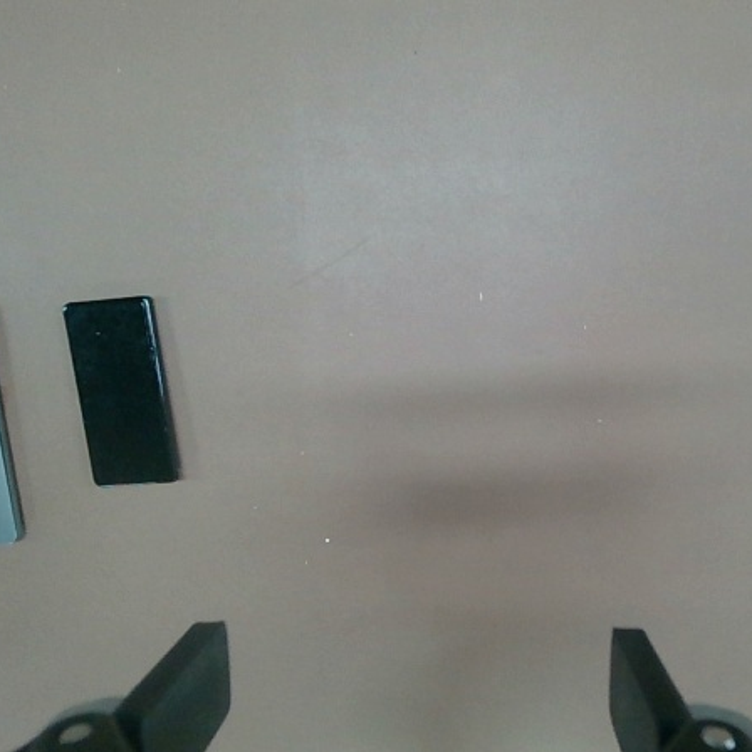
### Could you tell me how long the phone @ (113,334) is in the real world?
Approximately 15.6 cm.

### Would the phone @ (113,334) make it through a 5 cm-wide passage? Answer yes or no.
No.

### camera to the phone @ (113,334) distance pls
Approximately 53.4 cm.

